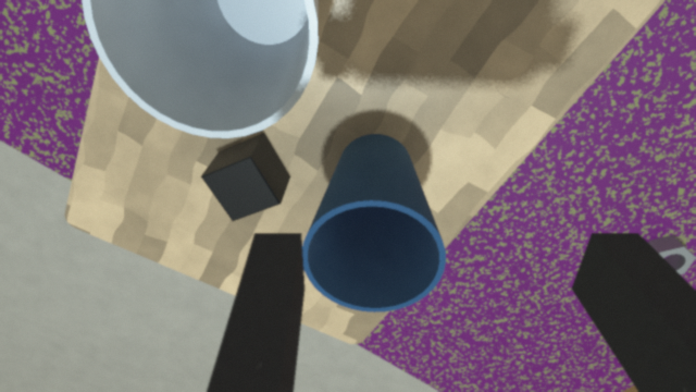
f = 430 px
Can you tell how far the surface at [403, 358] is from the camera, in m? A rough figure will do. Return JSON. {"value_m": 0.39}
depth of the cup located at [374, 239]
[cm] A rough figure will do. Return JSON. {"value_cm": 27}
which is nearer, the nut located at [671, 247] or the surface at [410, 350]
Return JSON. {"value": "nut located at [671, 247]"}
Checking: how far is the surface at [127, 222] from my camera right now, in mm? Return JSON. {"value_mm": 329}
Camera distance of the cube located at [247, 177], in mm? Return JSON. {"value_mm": 259}
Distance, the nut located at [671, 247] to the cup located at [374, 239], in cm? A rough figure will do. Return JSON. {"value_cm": 21}
